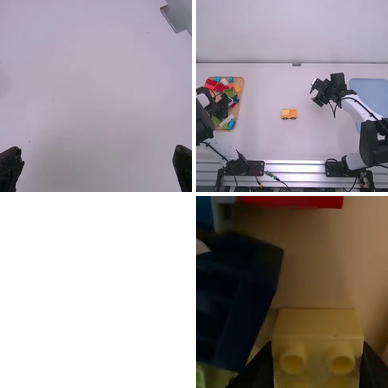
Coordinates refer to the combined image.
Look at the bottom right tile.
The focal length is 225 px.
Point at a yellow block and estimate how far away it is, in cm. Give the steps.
Location: (318, 325)
Opposite edges: (272, 358), (360, 358)
Span in pixels = 360 − 272 = 88 px
Real span ≈ 3.1 cm
Depth = focal length × real span / span in pixels = 225 × 3.1 / 88 = 7.9 cm
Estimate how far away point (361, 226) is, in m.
0.082
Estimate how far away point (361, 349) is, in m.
0.080
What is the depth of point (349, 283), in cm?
9.0
